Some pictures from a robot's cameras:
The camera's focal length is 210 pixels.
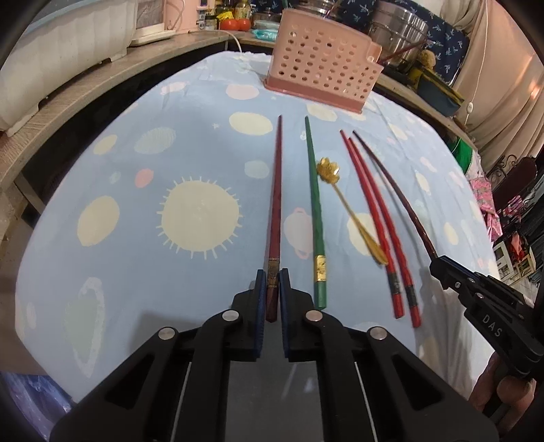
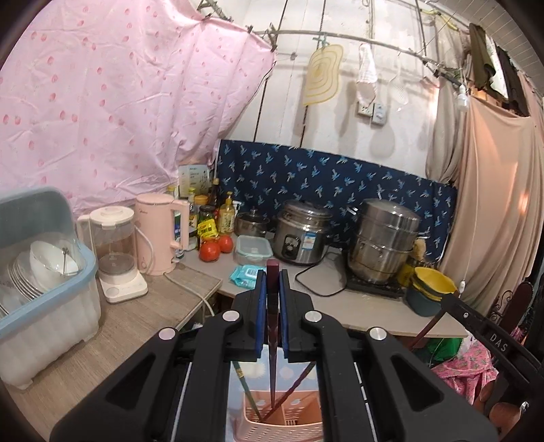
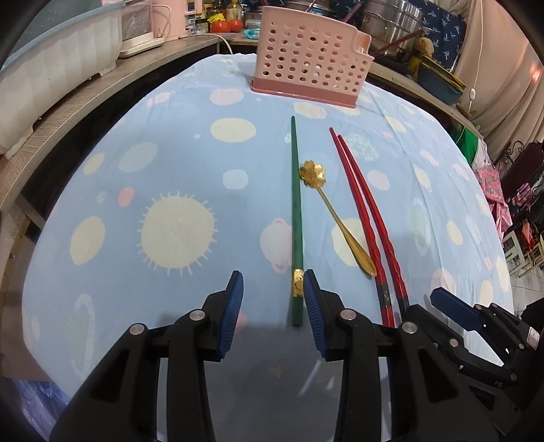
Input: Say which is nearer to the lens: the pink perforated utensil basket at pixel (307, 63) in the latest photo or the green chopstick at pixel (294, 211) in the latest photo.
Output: The green chopstick
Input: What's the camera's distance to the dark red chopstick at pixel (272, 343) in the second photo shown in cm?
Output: About 10.8 centimetres
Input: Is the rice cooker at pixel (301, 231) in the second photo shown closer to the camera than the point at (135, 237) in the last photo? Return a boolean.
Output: False
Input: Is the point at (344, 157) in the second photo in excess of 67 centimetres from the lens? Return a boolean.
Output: True
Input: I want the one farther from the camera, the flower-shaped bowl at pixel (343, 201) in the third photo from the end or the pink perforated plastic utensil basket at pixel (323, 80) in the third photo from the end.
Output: The pink perforated plastic utensil basket
